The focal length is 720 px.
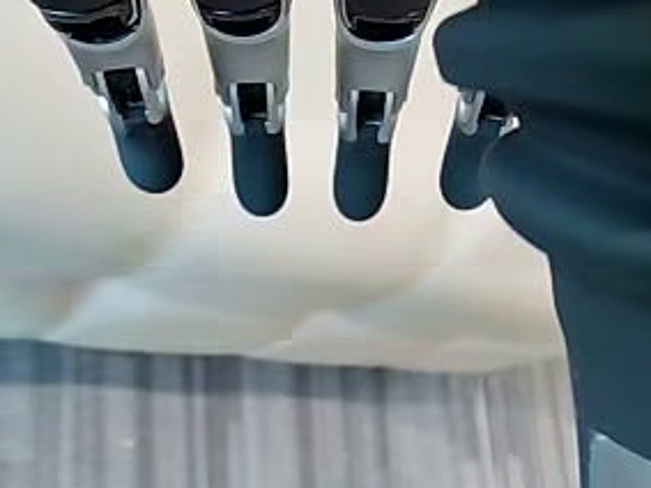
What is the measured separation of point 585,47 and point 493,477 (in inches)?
38.61

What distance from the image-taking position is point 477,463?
0.940 m

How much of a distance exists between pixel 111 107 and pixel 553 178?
11.8 cm

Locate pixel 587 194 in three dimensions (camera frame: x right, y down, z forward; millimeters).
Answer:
(19, -3, 54)

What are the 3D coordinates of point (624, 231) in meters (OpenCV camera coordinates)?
(0.021, -0.001, 0.052)

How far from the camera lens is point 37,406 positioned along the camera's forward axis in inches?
24.18

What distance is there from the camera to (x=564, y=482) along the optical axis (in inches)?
40.60

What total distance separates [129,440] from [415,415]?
0.386 metres

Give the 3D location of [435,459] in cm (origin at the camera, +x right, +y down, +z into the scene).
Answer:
(14.2, 27.7, 90.1)

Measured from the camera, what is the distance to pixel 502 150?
0.065 m

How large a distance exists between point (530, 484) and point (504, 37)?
3.380ft

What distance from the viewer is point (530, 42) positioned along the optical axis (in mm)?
55

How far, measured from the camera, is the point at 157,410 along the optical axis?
2.276 feet

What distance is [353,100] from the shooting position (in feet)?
0.528

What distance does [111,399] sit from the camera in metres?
0.665

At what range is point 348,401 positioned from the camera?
2.787 feet
